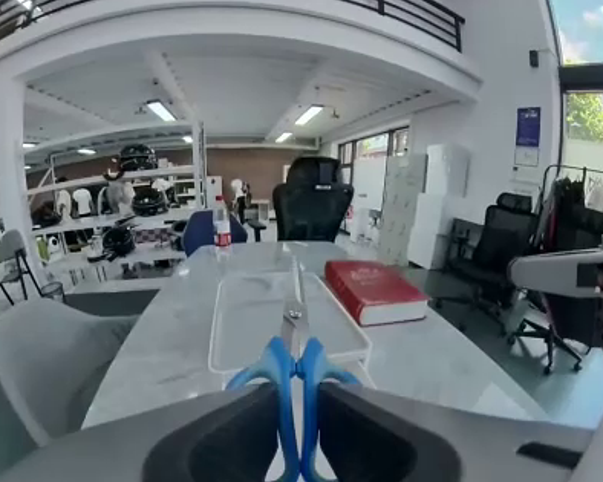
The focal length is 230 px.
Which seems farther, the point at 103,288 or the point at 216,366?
the point at 103,288

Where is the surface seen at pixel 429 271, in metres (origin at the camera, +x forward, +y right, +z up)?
(2.953, 1.766, -0.388)

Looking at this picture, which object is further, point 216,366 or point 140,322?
point 140,322

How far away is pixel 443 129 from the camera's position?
10.176ft

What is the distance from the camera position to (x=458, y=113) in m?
2.790

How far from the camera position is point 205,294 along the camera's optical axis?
559 mm

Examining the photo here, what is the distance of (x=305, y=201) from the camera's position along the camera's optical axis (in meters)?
1.302

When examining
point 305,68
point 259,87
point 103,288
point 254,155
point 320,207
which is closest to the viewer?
point 320,207

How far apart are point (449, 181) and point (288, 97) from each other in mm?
2897

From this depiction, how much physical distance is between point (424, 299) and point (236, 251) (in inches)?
28.54

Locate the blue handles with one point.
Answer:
(285, 404)

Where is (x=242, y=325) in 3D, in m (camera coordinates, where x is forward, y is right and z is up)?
(0.302, -0.083, -0.117)

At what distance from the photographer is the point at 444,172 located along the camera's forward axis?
2.796 metres

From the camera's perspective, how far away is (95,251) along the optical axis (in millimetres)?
1886

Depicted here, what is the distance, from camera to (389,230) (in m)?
3.856

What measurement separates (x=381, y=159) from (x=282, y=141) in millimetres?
2256

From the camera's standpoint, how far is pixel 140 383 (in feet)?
0.858

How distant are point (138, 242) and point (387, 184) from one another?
3.867 meters
